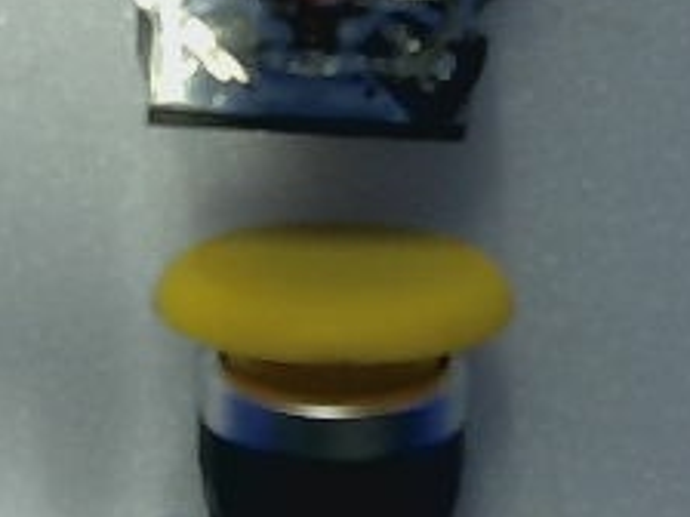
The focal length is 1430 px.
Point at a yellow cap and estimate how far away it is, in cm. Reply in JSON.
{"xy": [291, 296], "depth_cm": 15.4}
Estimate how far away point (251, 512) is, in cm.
16.1
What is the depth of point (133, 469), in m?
0.194
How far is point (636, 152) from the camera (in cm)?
18.9
